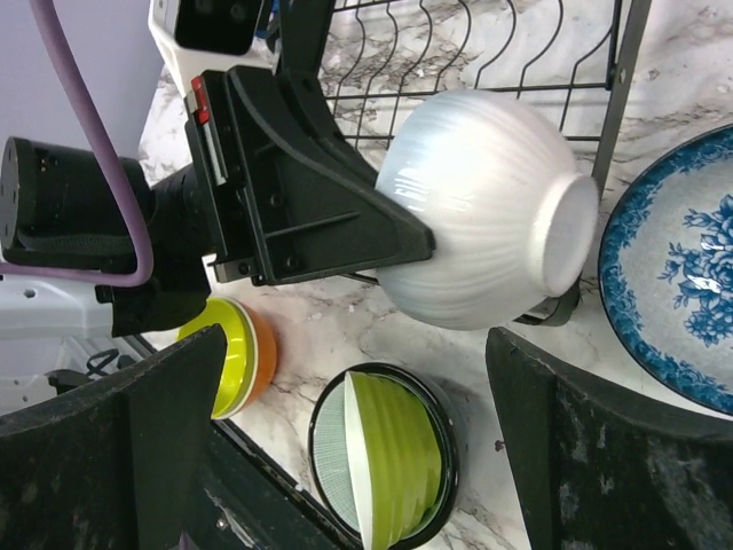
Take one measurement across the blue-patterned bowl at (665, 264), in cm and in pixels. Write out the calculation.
True size ≈ 10.2 cm
Edge pixels: (665, 155), (665, 384)
Size in pixels = 384 - 155 = 229 px
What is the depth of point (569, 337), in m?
0.309
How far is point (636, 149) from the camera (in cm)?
29.8
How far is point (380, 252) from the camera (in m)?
0.185
